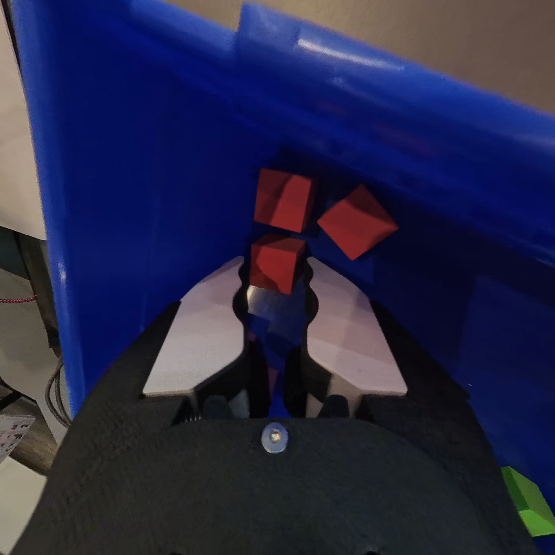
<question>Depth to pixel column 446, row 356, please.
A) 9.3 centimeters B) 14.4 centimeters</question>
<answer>B</answer>
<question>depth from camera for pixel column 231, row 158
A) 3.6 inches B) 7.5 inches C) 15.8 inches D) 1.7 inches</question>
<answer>A</answer>
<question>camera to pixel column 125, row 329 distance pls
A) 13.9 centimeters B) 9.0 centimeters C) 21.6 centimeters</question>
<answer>B</answer>
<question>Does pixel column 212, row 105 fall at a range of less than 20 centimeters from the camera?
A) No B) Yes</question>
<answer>B</answer>
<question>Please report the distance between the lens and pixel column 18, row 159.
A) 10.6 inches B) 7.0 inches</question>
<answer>B</answer>
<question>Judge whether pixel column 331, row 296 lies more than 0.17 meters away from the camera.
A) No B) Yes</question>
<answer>A</answer>
